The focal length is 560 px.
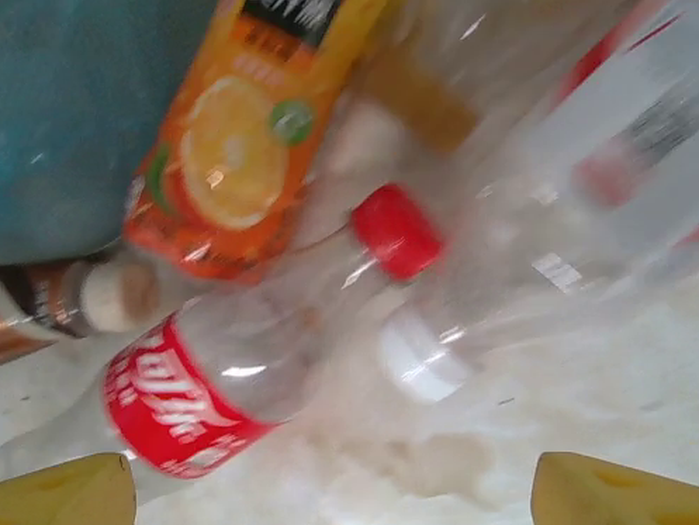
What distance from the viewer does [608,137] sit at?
0.132 m

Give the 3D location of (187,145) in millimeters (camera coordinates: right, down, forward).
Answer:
(-54, -39, 182)

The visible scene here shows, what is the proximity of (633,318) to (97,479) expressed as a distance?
0.169m

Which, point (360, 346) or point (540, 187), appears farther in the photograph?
point (360, 346)

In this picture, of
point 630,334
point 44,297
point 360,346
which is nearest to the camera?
point 630,334

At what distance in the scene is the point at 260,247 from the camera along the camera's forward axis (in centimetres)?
19.4

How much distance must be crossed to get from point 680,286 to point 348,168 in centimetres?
12.5

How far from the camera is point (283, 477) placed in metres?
0.237

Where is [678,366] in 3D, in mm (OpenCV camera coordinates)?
(106, 34, 180)

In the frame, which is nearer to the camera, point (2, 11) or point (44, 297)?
point (2, 11)

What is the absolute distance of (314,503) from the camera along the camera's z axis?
0.231 metres

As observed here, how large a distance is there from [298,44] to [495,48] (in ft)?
0.200

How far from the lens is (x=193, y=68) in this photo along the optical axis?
0.611 ft

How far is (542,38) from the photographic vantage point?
6.65 inches

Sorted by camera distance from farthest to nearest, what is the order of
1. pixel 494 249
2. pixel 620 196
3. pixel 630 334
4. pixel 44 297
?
1. pixel 44 297
2. pixel 630 334
3. pixel 494 249
4. pixel 620 196

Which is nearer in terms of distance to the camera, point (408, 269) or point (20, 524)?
point (20, 524)

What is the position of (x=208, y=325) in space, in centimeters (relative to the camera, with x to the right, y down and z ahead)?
(-4.6, 2.1, 18.0)

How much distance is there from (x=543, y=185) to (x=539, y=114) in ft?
0.063

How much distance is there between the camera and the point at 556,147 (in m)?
0.138

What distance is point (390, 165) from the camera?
0.717 feet

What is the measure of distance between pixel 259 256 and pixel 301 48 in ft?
0.232

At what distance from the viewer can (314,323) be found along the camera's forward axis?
0.188 metres

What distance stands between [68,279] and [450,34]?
190 mm
